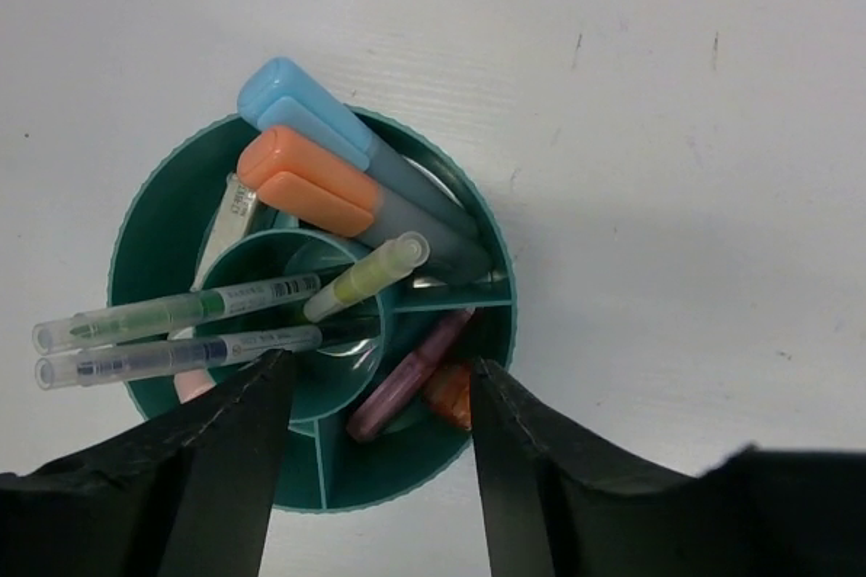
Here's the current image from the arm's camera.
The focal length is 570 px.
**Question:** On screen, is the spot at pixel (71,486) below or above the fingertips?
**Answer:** below

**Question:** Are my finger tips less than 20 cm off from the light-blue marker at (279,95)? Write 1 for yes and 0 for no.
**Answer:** 1

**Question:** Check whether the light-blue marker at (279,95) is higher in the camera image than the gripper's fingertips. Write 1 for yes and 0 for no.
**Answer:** 1

